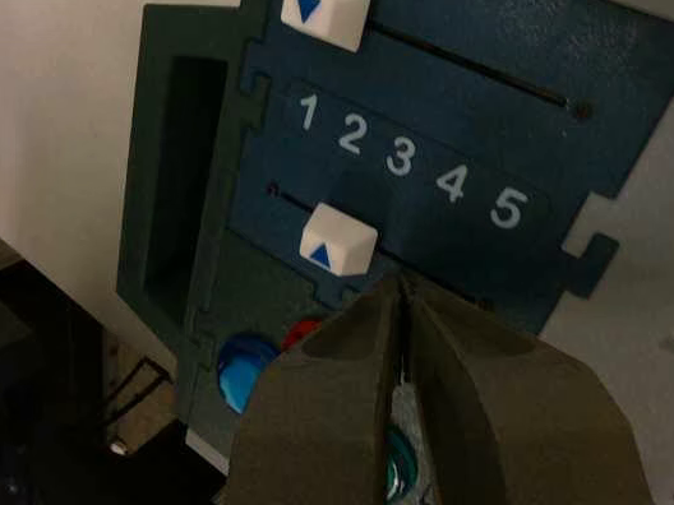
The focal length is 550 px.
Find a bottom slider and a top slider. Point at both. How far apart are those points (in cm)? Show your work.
Bottom slider: at (337, 241), depth: about 14.0 cm
Top slider: at (324, 17), depth: about 12.3 cm
Gap across the image: about 5.2 cm
Depth gap = 14.0 - 12.3 = 1.7 cm
Straight-line distance = sqrt(gap across the image^2 + depth gap^2) = sqrt(5.2^2 + 1.7^2) = 5.5 cm
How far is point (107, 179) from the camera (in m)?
0.336
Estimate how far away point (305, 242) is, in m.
0.145
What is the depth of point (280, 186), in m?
0.161
